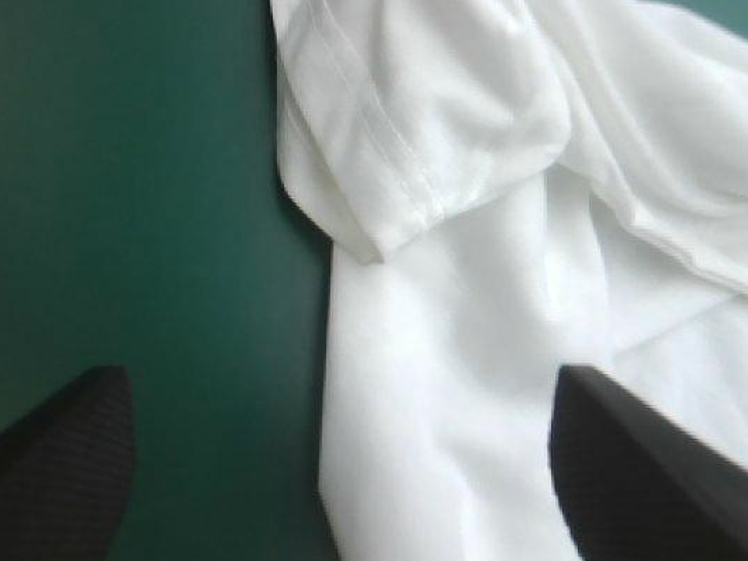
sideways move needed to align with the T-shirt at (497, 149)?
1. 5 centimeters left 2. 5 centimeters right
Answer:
2.
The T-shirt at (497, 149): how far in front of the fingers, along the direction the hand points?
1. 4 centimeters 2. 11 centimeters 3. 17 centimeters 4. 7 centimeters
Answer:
2.
